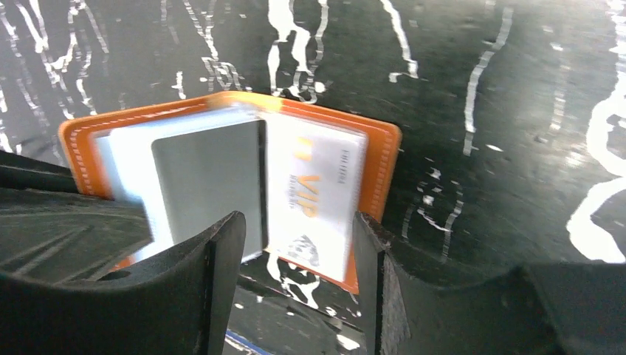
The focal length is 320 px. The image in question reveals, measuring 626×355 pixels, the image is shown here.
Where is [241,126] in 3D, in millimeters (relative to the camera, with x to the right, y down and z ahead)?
(-33, -24, 145)

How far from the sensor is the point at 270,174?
164 millimetres

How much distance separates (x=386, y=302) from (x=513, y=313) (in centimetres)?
4.8

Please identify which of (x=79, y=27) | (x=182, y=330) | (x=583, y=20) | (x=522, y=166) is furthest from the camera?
(x=79, y=27)

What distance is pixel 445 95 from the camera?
129mm

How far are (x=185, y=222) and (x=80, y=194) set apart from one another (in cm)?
4.4

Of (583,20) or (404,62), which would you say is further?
(404,62)

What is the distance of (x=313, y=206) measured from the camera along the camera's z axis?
0.528ft

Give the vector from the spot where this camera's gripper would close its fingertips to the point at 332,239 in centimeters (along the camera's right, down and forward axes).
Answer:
(1.8, 1.2, 1.6)

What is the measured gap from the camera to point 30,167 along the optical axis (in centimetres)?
12.8

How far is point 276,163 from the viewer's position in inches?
6.29

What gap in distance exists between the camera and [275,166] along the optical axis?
161 mm

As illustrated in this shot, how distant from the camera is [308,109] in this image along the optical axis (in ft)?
0.503

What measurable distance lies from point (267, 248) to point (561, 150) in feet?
0.488

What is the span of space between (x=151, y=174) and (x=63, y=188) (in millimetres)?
40

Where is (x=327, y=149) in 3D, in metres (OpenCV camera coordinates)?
(0.006, -0.014, 0.144)

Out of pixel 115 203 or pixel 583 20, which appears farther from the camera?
pixel 115 203

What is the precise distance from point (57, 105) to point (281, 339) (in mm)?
261

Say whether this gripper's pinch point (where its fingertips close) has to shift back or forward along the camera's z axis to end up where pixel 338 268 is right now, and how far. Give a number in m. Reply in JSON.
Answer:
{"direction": "forward", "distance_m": 0.022}

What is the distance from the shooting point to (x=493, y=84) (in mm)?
120

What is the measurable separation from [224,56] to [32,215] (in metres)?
0.109

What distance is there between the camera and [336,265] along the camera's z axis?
171 mm

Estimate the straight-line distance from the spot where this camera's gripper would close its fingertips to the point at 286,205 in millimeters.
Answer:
21

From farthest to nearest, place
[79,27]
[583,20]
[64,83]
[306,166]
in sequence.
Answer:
1. [64,83]
2. [79,27]
3. [306,166]
4. [583,20]

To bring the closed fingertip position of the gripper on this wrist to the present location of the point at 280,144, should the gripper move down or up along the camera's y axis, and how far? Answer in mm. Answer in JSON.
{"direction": "up", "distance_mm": 35}

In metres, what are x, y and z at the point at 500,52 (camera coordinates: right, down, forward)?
(0.068, -0.047, 0.115)

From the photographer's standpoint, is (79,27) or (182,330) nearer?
(182,330)
